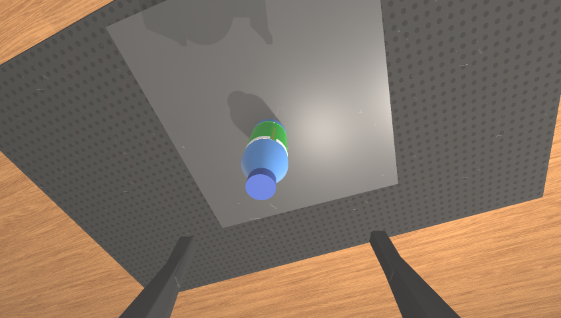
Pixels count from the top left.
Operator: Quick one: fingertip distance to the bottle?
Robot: around 0.124 m
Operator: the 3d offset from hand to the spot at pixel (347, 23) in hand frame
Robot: 0.092 m right, 0.115 m up, 0.254 m forward
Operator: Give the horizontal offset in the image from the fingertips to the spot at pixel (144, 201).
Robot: 0.266 m left
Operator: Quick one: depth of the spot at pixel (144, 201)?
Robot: around 0.408 m
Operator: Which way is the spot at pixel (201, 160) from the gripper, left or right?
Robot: left
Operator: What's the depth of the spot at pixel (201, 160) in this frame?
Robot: around 0.365 m
